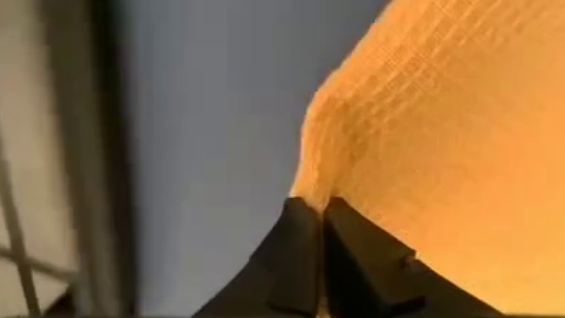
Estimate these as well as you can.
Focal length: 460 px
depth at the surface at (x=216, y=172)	15 cm
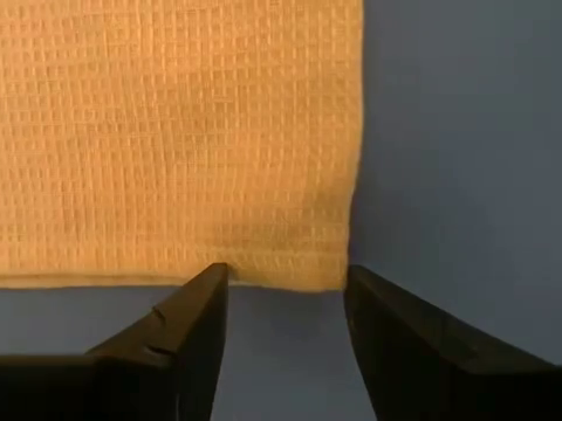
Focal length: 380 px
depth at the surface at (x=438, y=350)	6 cm
